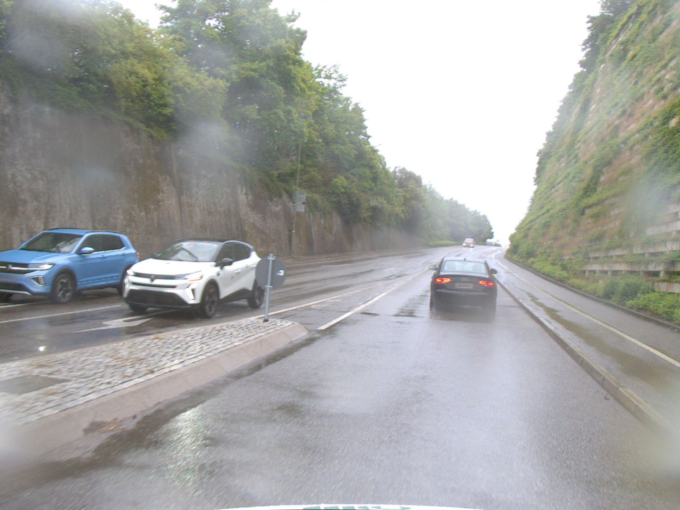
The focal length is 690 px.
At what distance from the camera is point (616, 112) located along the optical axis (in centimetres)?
3922

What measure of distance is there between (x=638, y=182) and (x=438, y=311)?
1240cm

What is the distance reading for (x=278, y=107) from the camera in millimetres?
35625

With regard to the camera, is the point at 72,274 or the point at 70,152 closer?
the point at 72,274

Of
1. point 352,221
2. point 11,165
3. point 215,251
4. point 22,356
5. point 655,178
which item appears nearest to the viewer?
point 22,356

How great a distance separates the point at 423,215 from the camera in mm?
79593

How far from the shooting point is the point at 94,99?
2291cm

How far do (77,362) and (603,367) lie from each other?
6662 mm

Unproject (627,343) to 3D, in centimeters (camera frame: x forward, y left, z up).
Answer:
(1197, -494, -145)

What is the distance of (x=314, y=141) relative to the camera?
47.3 meters

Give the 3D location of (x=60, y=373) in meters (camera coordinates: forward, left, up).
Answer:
(6.82, 2.81, -1.14)

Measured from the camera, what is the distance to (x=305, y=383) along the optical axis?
7.77m

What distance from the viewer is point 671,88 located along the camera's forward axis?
28.8m

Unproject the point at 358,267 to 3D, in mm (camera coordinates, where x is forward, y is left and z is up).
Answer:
(35754, -950, -627)

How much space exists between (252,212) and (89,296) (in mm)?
19002

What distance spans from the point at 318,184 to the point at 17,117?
105ft

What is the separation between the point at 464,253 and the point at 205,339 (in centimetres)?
957

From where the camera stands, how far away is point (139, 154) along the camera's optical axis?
996 inches

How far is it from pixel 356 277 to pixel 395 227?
4562 centimetres

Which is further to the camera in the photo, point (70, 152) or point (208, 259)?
point (70, 152)

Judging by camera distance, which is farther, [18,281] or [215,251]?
[215,251]

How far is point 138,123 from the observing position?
25.5m

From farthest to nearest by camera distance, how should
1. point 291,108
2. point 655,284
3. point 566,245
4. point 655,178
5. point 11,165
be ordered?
point 566,245, point 291,108, point 655,178, point 655,284, point 11,165
